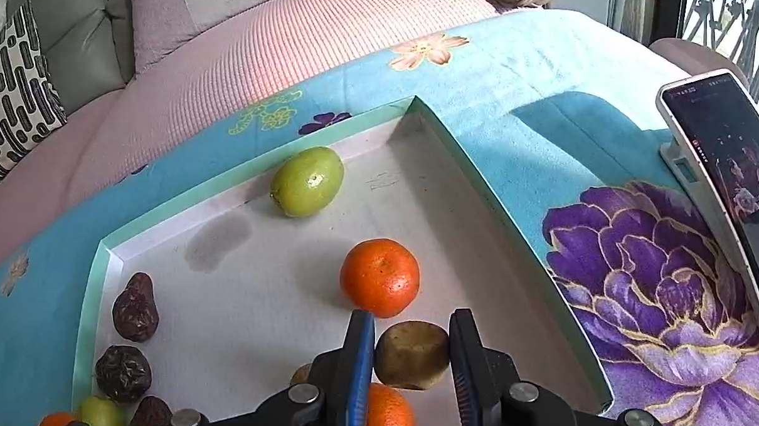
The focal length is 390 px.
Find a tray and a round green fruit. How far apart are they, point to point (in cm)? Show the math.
Tray: pixel (250, 299), depth: about 22.0 cm
Round green fruit: pixel (306, 183), depth: about 22.9 cm
Difference in the image plane: about 7.9 cm
Depth difference = 22.9 - 22.0 = 0.9 cm
Straight-line distance = sqrt(difference in the image plane^2 + depth difference^2) = sqrt(7.9^2 + 0.9^2) = 8.0 cm
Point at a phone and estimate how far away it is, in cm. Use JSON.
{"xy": [727, 160], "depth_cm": 15.5}
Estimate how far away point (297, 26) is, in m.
0.468
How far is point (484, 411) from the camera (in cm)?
7.2
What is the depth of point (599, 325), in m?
0.166
